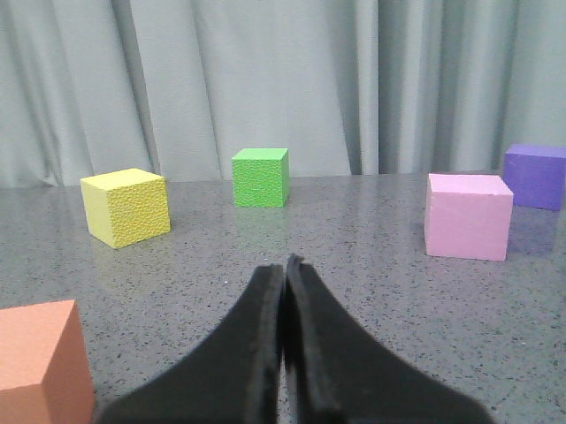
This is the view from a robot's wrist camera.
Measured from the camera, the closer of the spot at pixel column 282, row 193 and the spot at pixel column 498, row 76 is the spot at pixel column 282, row 193.
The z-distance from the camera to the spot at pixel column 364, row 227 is 45.0 centimetres.
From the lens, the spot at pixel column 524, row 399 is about 22.2 centimetres away.
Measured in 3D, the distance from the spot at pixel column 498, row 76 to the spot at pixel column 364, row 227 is 36.4 centimetres.
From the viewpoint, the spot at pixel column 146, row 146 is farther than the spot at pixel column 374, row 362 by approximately 58.2 centimetres.
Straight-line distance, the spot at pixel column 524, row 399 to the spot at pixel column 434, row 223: 17.1 centimetres.
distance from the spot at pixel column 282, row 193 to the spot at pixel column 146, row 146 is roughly 25.7 centimetres
